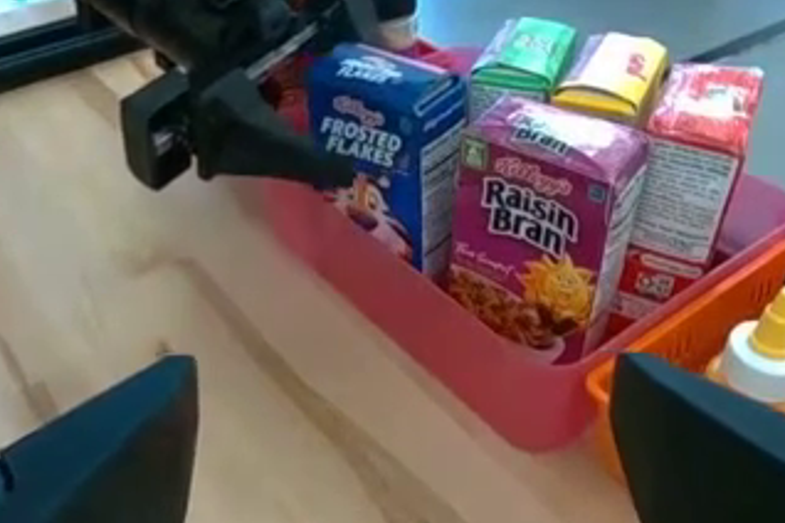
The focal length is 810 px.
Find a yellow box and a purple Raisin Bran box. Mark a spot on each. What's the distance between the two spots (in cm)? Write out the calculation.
Yellow box: at (613, 80), depth ≈ 37.5 cm
Purple Raisin Bran box: at (554, 161), depth ≈ 33.3 cm
Offset in the image plane ≈ 5.8 cm
Depth offset = 37.5 − 33.3 = 4.2 cm
Distance = √(offset in the image plane² + depth offset²) = √(5.8² + 4.2²) = 7.2 cm
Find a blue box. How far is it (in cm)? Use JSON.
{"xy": [388, 102], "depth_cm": 37.7}
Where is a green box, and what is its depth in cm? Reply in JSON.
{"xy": [519, 67], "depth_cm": 39.0}
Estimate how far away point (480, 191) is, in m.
0.365
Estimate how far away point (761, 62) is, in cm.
248.4
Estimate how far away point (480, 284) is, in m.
0.392
